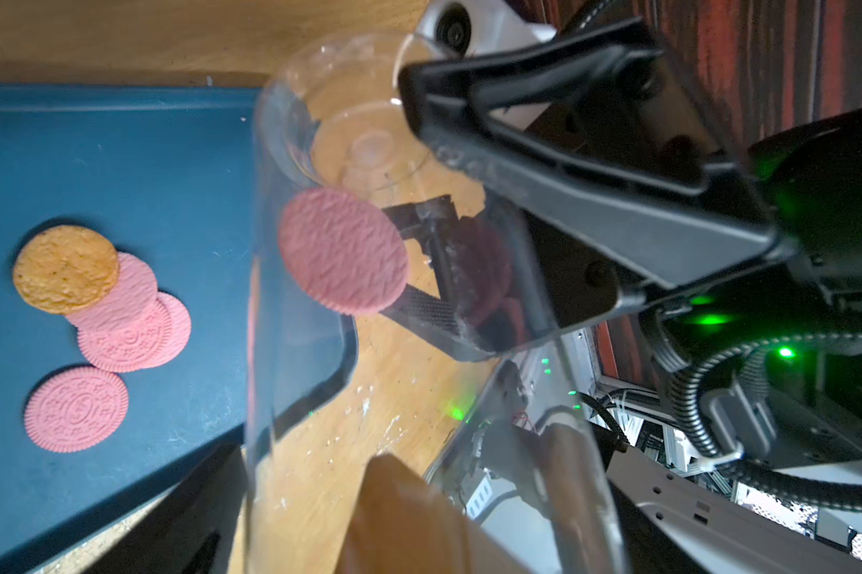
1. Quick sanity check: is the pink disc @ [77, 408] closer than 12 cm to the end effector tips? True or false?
false
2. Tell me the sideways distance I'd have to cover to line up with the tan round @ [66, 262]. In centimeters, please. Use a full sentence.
For the fingers to line up with the tan round @ [66, 262], the hand should shift 16.8 cm to the left.
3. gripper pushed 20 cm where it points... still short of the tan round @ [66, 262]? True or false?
false
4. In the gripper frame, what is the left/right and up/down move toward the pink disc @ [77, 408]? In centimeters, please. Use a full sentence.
The in-plane displacement from the gripper axis to the pink disc @ [77, 408] amounts to 17.1 cm to the left and 6.7 cm down.
